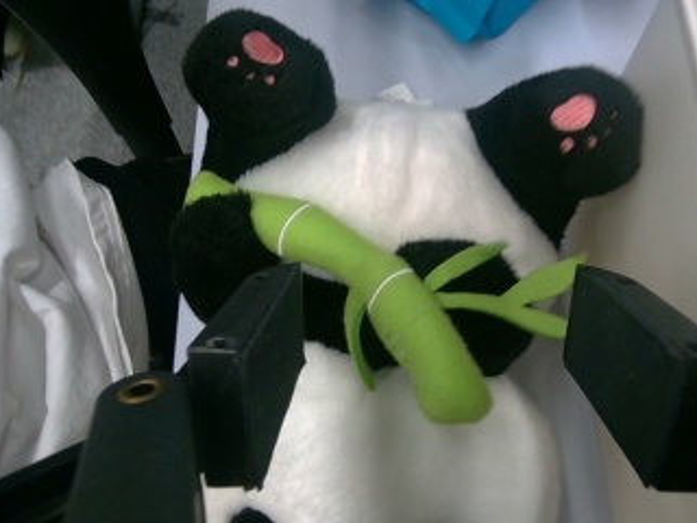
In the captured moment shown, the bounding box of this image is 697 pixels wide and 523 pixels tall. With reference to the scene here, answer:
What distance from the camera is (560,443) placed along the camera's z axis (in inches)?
8.53

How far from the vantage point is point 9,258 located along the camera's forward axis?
30.5 cm

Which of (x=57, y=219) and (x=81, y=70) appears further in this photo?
(x=81, y=70)

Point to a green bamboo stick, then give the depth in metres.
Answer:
(386, 306), 0.134 metres

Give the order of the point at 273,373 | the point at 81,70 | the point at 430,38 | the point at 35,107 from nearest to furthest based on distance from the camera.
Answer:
the point at 273,373
the point at 430,38
the point at 81,70
the point at 35,107

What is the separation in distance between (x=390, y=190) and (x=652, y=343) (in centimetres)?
10.0

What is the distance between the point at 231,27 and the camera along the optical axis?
15.8 centimetres

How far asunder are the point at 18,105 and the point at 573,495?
1504 millimetres

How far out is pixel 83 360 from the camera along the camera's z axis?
0.313 m

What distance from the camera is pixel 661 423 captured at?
0.067 metres

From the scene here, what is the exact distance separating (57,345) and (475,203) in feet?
0.903

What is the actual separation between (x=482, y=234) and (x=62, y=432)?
284 mm

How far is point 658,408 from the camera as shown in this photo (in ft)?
0.221

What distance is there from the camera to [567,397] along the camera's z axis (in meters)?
0.223

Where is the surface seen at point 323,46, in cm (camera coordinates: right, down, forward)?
(-1.6, -14.3, 31.7)

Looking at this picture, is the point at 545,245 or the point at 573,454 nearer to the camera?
the point at 545,245

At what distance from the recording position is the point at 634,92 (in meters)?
0.156

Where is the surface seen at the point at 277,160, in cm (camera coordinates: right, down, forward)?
(-2.4, -3.5, 16.8)
